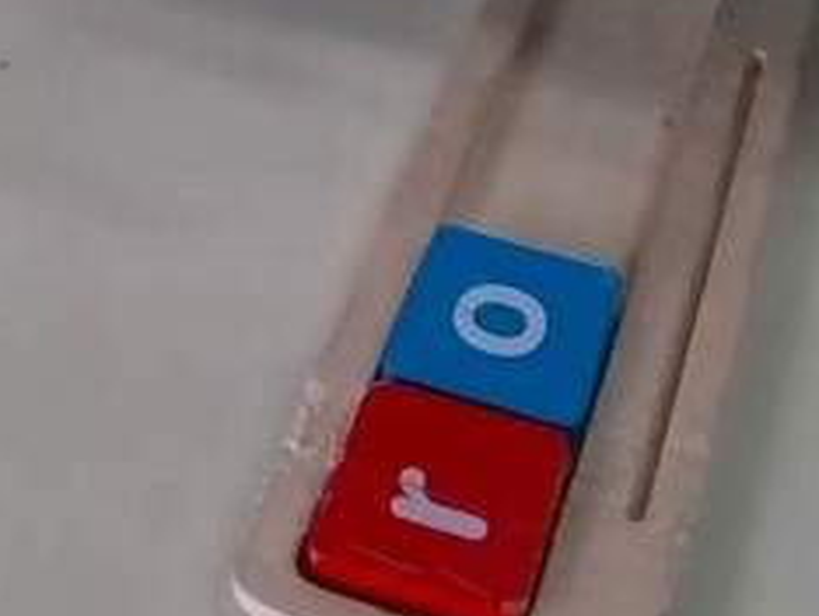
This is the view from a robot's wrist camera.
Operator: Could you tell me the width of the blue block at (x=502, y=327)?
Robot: 0.031 m
